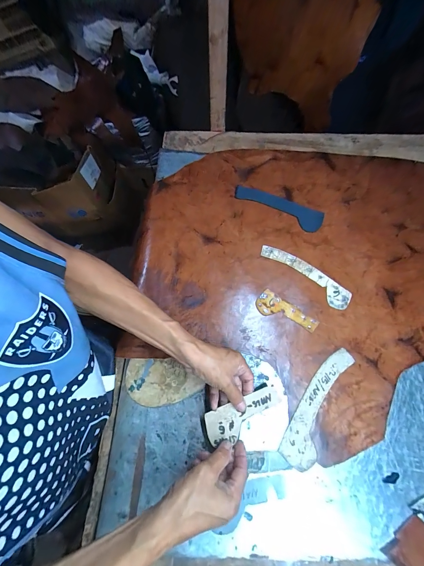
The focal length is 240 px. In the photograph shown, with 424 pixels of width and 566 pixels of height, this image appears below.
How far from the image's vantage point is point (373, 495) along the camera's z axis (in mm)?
373

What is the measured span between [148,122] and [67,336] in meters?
1.301

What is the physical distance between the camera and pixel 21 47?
1198mm

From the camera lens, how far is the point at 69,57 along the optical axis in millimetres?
1223

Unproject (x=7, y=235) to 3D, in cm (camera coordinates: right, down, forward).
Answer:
(-16.4, -3.8, 19.4)

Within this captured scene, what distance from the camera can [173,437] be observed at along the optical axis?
39.2 centimetres

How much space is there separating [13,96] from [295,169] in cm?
162.9

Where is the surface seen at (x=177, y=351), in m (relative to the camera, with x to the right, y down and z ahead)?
(-0.051, 0.100, 0.353)

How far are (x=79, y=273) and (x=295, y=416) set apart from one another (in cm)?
40.7

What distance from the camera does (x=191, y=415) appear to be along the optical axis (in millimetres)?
406

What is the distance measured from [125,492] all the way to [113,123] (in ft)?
4.721

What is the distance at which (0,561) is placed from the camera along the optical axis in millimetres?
214

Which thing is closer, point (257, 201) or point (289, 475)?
point (289, 475)

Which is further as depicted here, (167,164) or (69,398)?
(167,164)

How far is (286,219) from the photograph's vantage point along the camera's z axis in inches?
21.50

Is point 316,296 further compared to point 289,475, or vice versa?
point 316,296

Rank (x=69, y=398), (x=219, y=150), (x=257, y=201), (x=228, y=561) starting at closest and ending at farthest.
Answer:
1. (x=69, y=398)
2. (x=228, y=561)
3. (x=257, y=201)
4. (x=219, y=150)

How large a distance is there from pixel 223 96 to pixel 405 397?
72.3 cm

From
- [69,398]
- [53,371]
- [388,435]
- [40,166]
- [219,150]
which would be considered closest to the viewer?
[53,371]

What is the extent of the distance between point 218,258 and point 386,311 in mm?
346

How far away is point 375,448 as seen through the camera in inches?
15.55

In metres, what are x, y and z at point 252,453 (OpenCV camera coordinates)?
(0.065, 0.274, 0.390)

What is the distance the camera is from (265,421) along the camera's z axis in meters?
0.406
